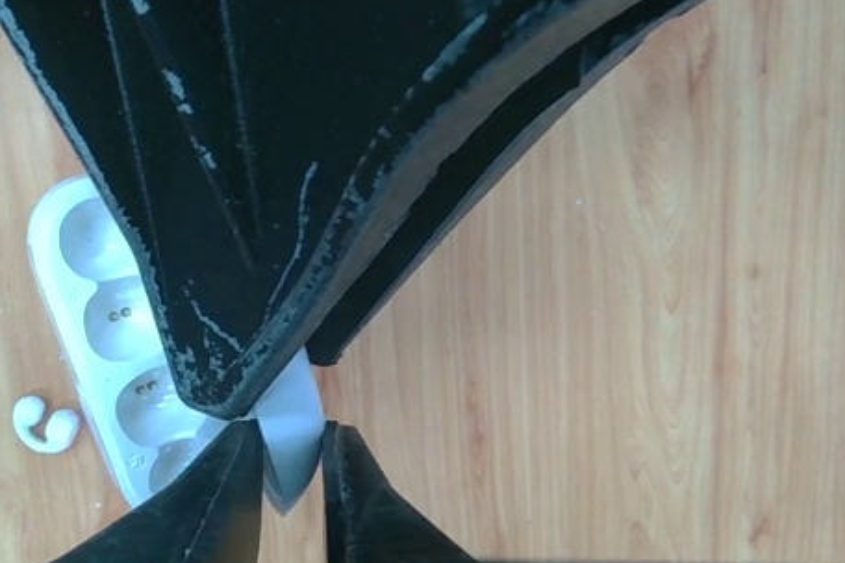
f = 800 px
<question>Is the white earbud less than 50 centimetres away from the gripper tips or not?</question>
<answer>yes</answer>
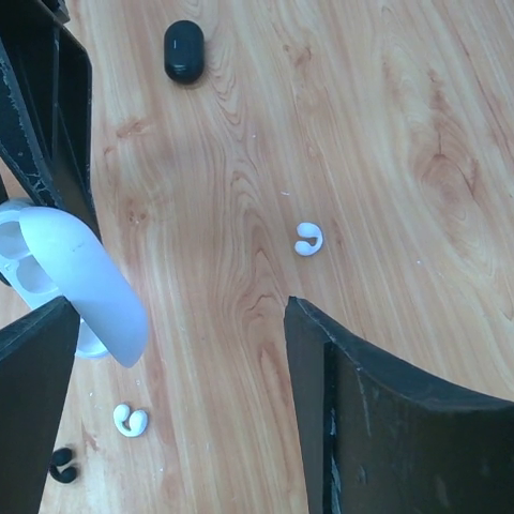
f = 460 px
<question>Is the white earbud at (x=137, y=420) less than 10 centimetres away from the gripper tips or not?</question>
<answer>no</answer>
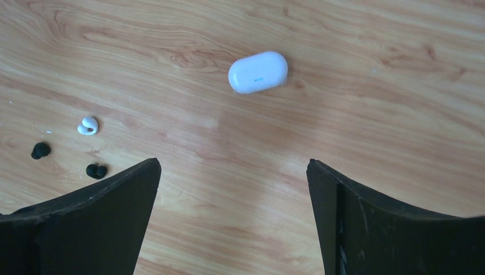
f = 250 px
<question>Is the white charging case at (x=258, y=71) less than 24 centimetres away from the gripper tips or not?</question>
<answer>yes</answer>
